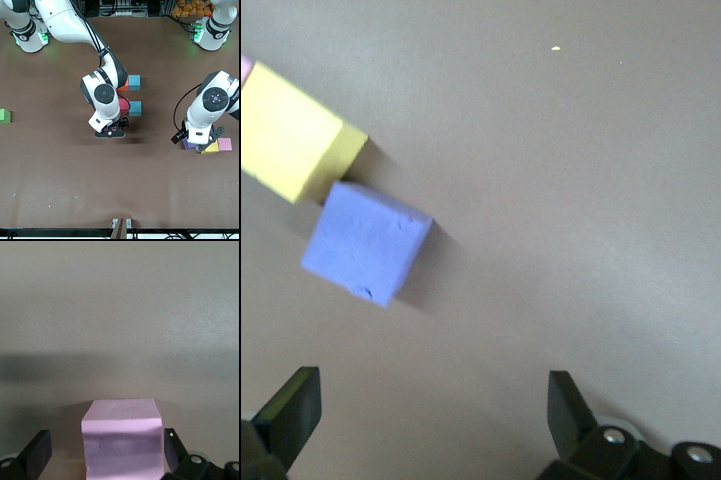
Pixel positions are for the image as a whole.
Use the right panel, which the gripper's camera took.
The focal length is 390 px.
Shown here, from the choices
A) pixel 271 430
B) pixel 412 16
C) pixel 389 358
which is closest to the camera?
pixel 271 430

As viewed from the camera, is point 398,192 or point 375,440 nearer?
point 398,192

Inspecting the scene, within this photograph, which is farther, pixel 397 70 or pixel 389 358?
pixel 389 358

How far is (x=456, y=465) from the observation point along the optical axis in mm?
327

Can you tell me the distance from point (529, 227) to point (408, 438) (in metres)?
0.204

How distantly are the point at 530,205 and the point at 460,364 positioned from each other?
0.459 ft

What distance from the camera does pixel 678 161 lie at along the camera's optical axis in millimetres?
300

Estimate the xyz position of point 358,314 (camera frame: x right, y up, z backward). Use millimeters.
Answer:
(-99, -60, -307)

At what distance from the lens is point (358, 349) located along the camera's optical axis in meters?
0.311

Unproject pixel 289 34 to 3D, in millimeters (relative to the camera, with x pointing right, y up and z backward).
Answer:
(-142, 152, -278)

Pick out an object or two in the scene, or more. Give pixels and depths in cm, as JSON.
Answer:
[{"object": "yellow block", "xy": [281, 130], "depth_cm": 23.1}, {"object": "purple block", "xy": [366, 242], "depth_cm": 24.2}]

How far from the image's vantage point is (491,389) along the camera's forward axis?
31.9cm

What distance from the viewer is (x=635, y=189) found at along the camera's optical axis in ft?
0.988

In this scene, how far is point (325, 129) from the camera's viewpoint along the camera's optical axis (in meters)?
0.232

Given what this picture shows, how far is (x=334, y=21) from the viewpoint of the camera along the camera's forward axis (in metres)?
0.278

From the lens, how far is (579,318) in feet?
1.027

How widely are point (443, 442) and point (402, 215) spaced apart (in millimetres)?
205

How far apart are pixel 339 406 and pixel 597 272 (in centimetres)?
23.9
